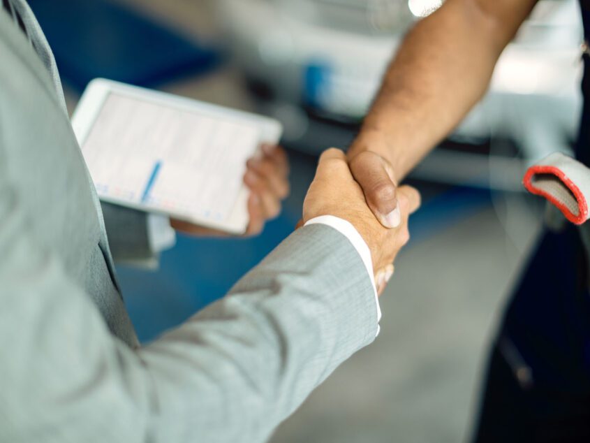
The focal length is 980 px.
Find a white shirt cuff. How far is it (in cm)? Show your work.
Position in the image: (357, 244)
Endpoints: (329, 214), (378, 333)
Size in pixels = √((378 − 329)² + (333 − 214)²) = 129 px
Physical size ≈ 11.0 cm
Distance = focal length × physical size ÷ size in pixels = 980 × 11.0 ÷ 129 = 83.6 cm
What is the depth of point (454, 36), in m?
1.070
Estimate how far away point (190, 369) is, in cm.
73.6
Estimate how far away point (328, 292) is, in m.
0.801
